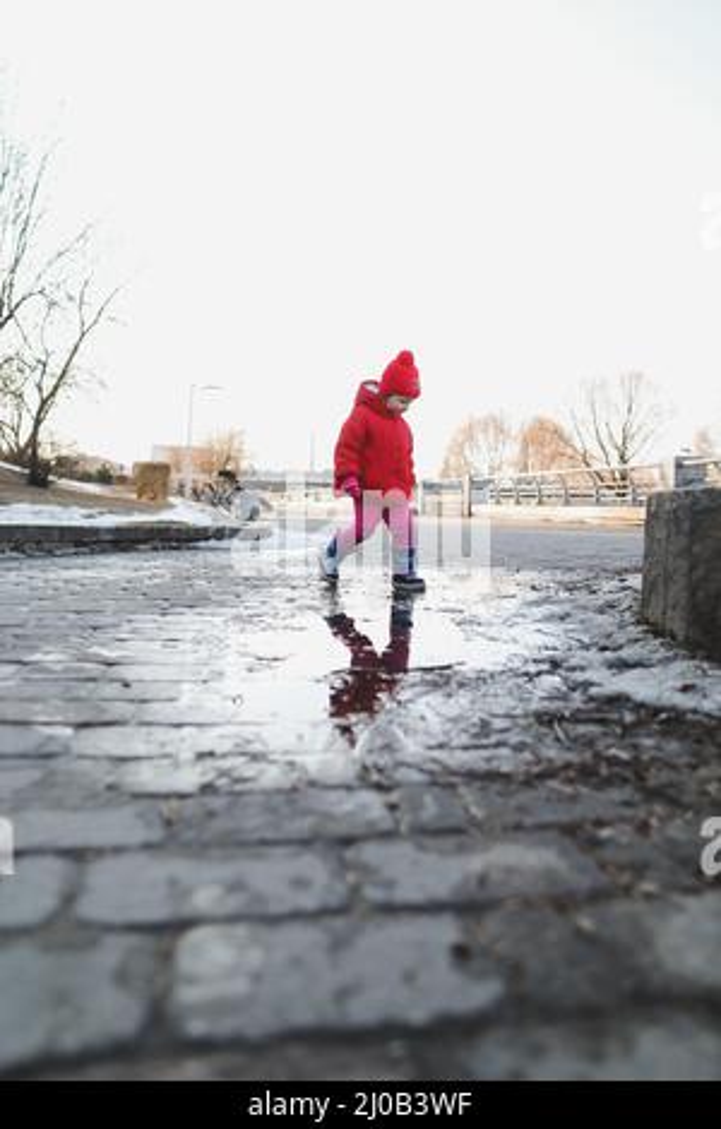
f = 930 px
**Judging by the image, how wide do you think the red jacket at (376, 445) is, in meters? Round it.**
~0.3 m

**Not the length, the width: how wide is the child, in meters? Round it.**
~0.3 m

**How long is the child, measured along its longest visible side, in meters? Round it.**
~0.9 m

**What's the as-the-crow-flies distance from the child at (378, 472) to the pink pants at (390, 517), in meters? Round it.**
~0.2 m

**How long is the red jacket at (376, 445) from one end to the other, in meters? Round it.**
~0.4 m

